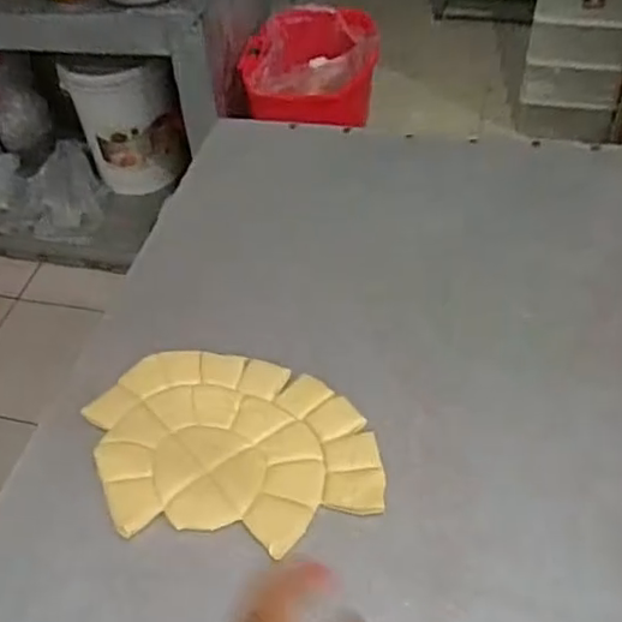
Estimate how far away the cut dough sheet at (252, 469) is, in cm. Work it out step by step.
Edges: (82, 415), (381, 461)
Actual span: about 27.4 cm
Span in the image = sqrt((381 - 82)^2 + (461 - 415)^2) = 303 px
Focal length: about 720 px
Depth = focal length * actual span / span in the image = 720 * 27.4 / 303 = 65.1 cm
